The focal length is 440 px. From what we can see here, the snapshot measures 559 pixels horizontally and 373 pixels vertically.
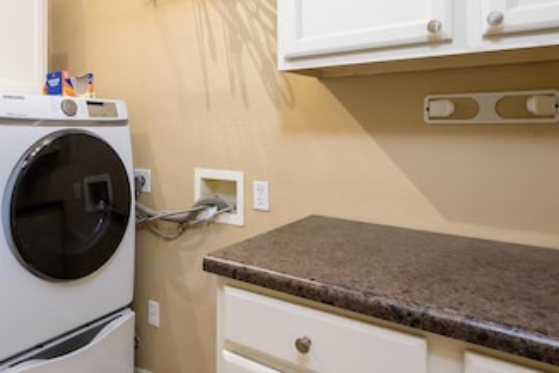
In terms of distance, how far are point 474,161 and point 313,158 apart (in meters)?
0.50

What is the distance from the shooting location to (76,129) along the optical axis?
1.59 m

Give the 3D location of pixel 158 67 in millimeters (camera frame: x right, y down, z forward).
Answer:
(-578, -564, 1941)

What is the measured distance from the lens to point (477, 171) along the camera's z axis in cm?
142

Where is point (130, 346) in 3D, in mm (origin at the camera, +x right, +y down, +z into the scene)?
(-690, 714, 2000)

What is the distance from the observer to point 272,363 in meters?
1.10

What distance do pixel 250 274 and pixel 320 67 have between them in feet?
2.09

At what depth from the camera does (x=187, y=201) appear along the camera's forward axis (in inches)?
77.0

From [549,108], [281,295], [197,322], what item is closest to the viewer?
[281,295]

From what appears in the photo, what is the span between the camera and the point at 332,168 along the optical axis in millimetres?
1623

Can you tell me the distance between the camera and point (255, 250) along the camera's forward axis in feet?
3.92

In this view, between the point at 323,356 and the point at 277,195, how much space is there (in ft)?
2.61

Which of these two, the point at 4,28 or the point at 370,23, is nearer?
the point at 370,23

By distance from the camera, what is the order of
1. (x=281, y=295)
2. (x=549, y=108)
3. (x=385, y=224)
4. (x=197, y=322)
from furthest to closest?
1. (x=197, y=322)
2. (x=385, y=224)
3. (x=549, y=108)
4. (x=281, y=295)

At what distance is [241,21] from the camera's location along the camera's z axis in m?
1.71

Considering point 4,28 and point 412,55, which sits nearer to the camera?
point 412,55

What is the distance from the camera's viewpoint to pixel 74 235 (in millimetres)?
1625

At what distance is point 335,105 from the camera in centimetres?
158

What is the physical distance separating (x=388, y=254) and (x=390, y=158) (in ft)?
1.32

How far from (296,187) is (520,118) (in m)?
0.72

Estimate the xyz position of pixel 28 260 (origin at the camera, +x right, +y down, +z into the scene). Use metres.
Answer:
(-0.89, 0.27, 1.45)

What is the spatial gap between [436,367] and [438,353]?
3cm
